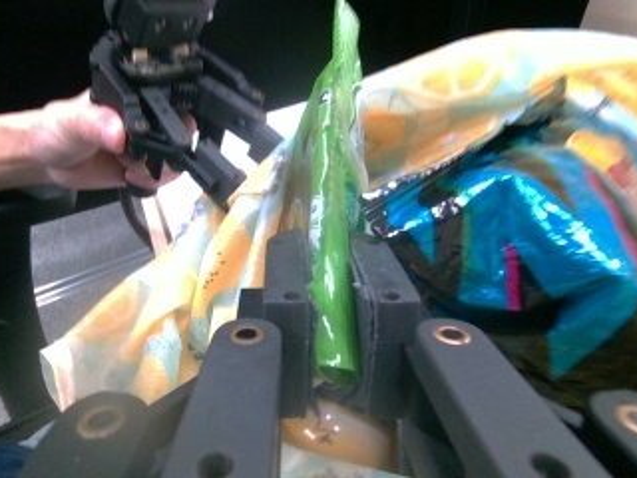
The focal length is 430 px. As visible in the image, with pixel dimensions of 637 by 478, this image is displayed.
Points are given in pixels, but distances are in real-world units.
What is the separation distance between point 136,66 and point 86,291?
1.311m

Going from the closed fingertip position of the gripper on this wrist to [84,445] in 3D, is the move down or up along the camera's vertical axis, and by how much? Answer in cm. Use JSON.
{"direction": "down", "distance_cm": 1.8}

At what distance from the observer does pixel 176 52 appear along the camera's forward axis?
25.2 centimetres

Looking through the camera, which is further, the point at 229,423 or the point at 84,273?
the point at 84,273

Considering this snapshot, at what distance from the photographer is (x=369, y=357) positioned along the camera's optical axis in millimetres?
77

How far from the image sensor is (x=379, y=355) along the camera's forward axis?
0.076 metres

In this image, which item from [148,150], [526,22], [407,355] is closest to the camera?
[407,355]

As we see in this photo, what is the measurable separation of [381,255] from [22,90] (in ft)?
4.116

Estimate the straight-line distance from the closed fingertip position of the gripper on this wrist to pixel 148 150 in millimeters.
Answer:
149

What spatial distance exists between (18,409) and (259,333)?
0.569m

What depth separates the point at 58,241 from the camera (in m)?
1.551

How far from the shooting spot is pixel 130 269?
1407 mm

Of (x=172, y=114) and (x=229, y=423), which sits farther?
(x=172, y=114)

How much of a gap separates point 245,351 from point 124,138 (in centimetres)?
20.2

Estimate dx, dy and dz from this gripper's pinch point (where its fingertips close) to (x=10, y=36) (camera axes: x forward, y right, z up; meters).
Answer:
(0.844, -0.724, 0.484)

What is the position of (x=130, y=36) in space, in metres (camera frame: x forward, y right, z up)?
(0.228, -0.103, 0.111)

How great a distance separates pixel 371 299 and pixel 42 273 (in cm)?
166.1

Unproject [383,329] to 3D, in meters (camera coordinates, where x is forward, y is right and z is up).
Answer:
(0.075, 0.011, -0.016)

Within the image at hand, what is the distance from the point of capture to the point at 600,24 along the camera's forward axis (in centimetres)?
149.7

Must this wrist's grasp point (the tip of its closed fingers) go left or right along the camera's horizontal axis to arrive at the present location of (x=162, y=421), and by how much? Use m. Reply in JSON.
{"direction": "left", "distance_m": 0.021}

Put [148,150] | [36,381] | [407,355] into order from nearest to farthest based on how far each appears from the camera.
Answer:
[407,355] < [148,150] < [36,381]

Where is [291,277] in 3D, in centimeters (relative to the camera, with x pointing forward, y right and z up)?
(8.6, -0.5, -0.8)

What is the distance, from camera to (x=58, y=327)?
1233 millimetres

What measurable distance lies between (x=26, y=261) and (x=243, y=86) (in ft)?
0.985

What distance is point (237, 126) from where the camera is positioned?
0.856 feet

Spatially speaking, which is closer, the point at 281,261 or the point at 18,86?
the point at 281,261

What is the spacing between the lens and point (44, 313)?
1.279 meters
